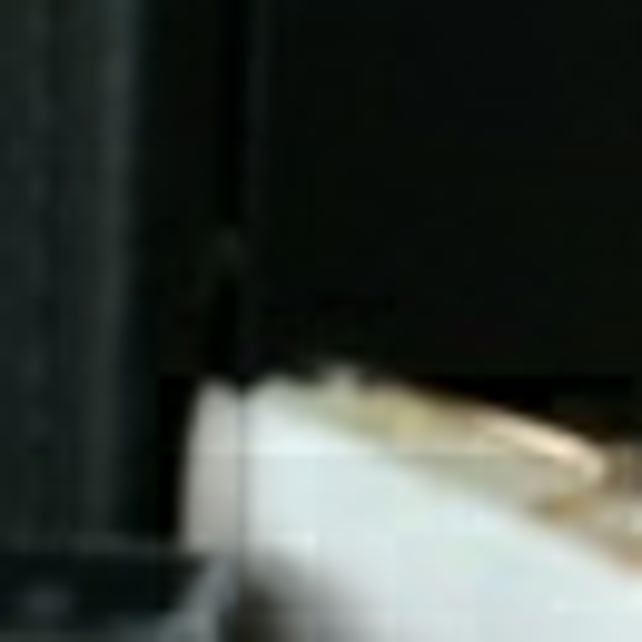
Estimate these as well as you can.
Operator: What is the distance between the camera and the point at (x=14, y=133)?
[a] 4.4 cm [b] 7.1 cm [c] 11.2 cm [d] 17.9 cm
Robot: [b]
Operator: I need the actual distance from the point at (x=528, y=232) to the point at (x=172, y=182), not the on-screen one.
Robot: 1.8 cm
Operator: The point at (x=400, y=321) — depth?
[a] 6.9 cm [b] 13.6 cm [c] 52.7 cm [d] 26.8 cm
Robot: [a]
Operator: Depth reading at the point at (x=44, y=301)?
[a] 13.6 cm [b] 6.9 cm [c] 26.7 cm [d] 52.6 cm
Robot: [b]
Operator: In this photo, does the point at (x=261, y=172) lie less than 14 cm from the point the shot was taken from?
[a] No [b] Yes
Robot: [b]
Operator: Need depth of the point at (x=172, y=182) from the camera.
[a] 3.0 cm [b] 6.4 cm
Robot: [b]
